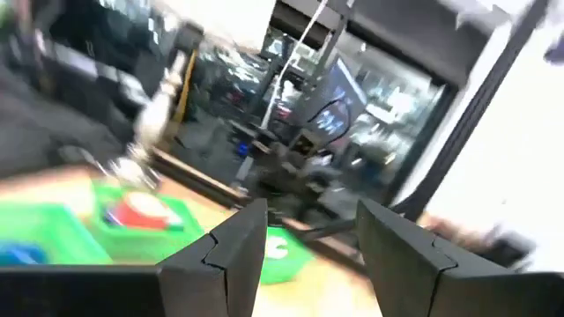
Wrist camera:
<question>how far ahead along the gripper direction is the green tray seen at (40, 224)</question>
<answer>Roughly 185 mm.</answer>
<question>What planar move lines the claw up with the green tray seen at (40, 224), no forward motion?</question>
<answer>Shift 295 mm to the left and 125 mm down.</answer>
